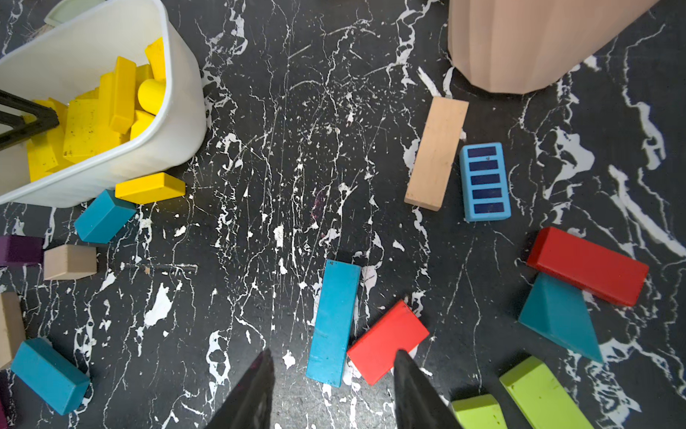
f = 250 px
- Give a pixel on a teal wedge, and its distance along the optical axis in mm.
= (559, 319), 166 mm
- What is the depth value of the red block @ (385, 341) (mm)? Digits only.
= 193
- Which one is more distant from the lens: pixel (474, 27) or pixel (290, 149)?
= pixel (290, 149)
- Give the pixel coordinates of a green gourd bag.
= Not visible.
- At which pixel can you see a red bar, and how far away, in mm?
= (588, 265), 180 mm
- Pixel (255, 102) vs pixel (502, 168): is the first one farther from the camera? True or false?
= True.
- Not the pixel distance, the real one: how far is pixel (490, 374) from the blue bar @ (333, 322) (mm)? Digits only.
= 124
